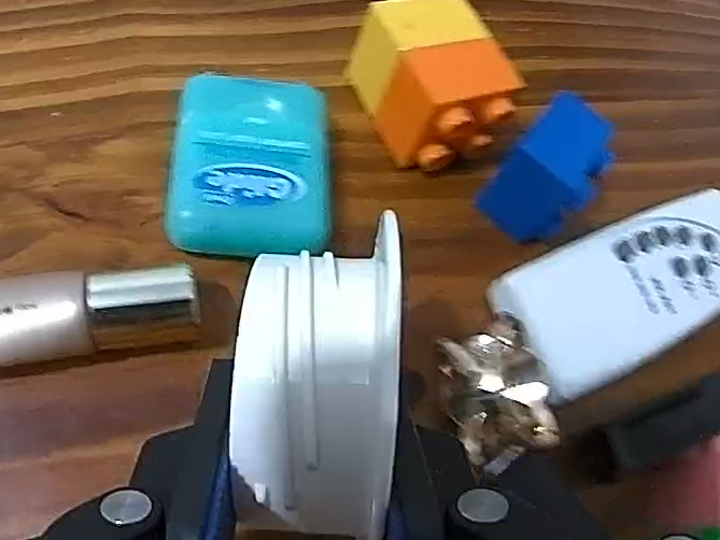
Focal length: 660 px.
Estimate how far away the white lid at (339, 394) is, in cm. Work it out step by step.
True span: about 2.3 cm
Edge pixels: (231, 385), (399, 399)
Apparent span = sqrt((399 - 231)^2 + (399 - 385)^2) = 169 px
Distance = focal length * true span / apparent span = 660 * 2.3 / 169 = 9.0 cm
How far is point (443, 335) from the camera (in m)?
0.167
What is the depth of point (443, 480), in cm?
8.6
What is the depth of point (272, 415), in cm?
8.7
